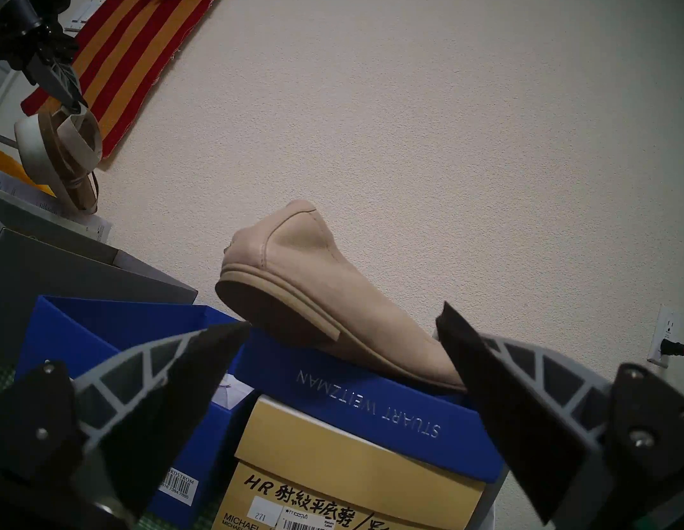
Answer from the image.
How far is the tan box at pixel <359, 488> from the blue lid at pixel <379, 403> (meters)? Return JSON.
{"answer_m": 0.047}
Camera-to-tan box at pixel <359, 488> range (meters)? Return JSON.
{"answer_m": 0.155}
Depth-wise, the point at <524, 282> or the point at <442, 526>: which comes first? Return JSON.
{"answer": "point at <442, 526>"}
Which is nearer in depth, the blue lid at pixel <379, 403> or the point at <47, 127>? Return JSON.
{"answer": "blue lid at pixel <379, 403>"}
